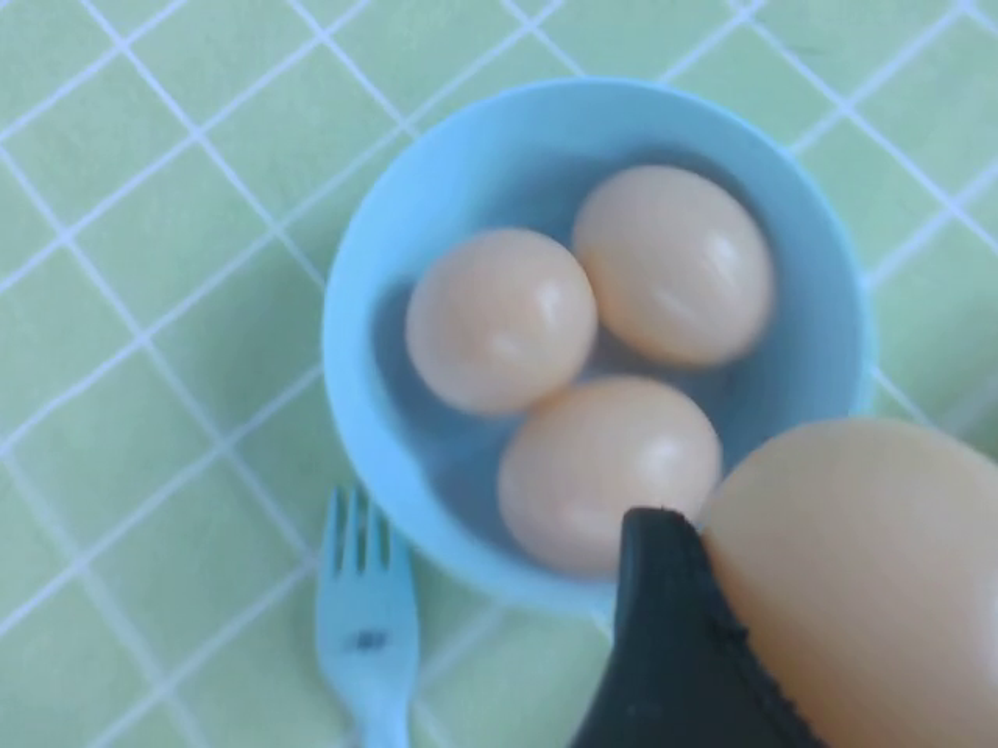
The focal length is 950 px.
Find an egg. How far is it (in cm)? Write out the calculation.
Location: (674, 256)
Edges: (638, 167), (717, 363)
Apparent span = sqrt((717 - 638)**2 + (363 - 167)**2) = 211 px
Actual span ~ 5.2 cm
Depth = focal length * actual span / apparent span = 950 * 5.2 / 211 = 23.4 cm
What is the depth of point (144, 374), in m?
0.28
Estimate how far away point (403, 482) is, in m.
0.23
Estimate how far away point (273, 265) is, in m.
0.28
